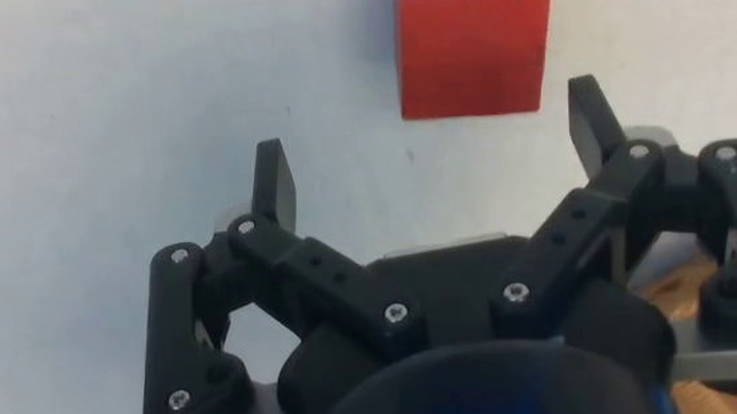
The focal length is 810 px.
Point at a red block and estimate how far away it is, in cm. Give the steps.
Pixel: (470, 19)
Edges: (397, 26), (548, 17)
Size in pixels = √((548 - 397)² + (26 - 17)²) = 151 px
Real size ≈ 4.8 cm
Distance from the camera = focal length × real size / size in pixels = 810 × 4.8 / 151 = 25.7 cm
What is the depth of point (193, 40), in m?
0.329
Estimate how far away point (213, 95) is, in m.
0.345
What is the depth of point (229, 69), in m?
0.337
